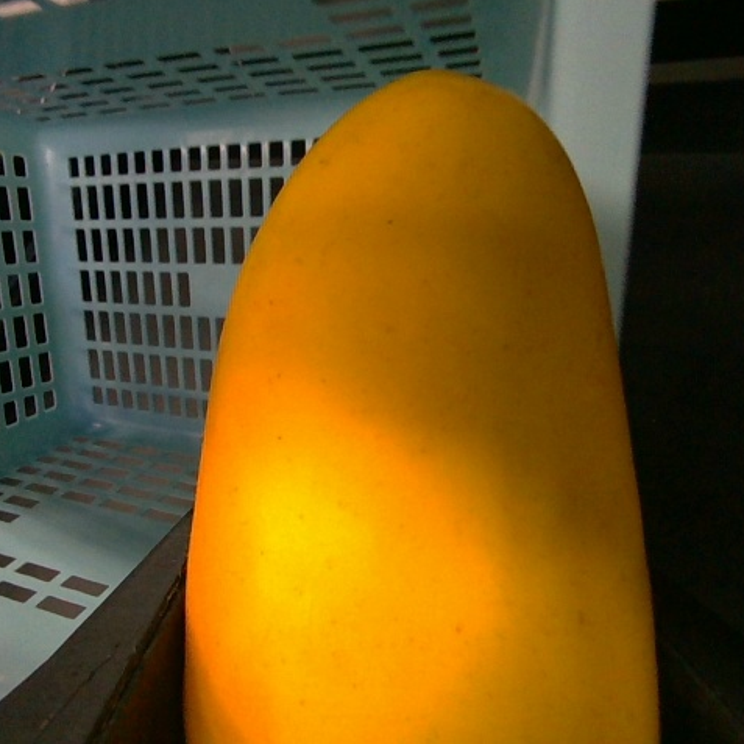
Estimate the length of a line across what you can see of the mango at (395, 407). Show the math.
Physical size ≈ 4.8 cm
Endpoints: (209, 407), (624, 407)
Size in pixels = 624 − 209 = 415 px
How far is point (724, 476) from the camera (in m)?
0.37
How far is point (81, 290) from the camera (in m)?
0.42
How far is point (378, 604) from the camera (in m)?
0.06
